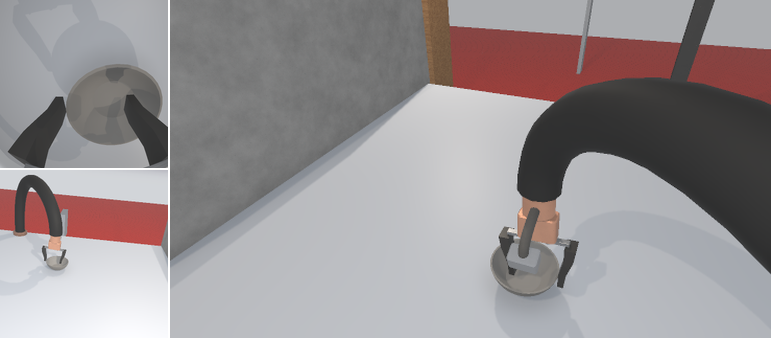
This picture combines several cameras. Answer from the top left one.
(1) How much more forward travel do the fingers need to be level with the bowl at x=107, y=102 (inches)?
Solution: Around 0.9 inches forward.
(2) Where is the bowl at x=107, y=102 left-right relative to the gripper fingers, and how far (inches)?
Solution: 0.7 inches right.
